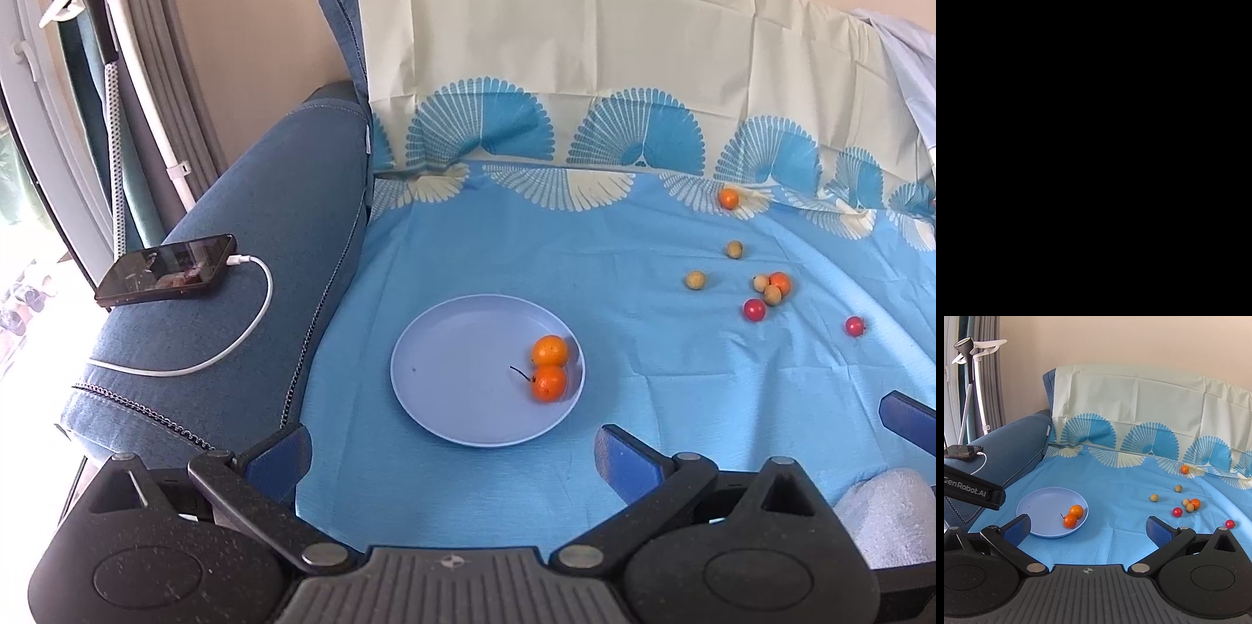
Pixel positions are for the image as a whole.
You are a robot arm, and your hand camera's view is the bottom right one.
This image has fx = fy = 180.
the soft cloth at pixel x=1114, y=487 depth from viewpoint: 0.59 metres.
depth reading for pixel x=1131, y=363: 0.76 metres.
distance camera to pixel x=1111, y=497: 0.55 metres.
